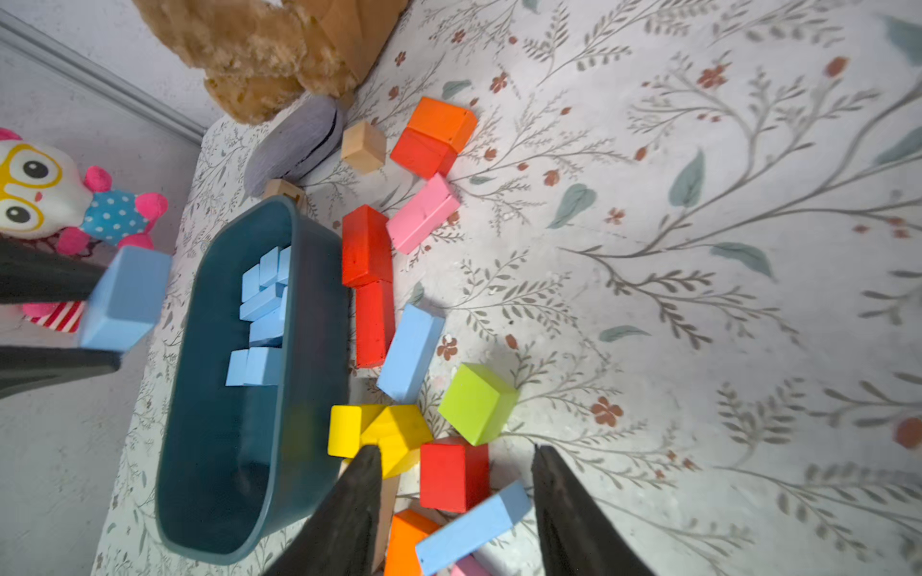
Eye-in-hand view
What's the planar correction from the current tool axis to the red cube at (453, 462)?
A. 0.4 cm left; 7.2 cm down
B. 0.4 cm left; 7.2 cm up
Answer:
A
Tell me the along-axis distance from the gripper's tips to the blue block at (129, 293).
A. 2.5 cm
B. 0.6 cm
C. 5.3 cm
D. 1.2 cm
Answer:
C
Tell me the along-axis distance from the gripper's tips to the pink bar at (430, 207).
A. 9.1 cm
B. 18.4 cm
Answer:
B
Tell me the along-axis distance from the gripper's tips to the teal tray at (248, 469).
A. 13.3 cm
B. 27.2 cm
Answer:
A
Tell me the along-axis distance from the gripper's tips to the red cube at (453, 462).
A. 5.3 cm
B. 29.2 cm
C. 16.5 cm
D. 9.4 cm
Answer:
A
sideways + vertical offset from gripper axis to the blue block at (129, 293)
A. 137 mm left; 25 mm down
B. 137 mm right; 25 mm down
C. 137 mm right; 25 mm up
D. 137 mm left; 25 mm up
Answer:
D
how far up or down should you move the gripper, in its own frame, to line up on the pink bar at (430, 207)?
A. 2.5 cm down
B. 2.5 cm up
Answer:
B
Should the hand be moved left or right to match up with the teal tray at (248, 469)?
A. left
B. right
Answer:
A
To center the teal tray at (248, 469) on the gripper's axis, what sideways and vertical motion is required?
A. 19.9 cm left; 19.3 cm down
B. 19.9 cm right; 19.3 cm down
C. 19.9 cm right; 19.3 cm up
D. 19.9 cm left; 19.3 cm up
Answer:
A
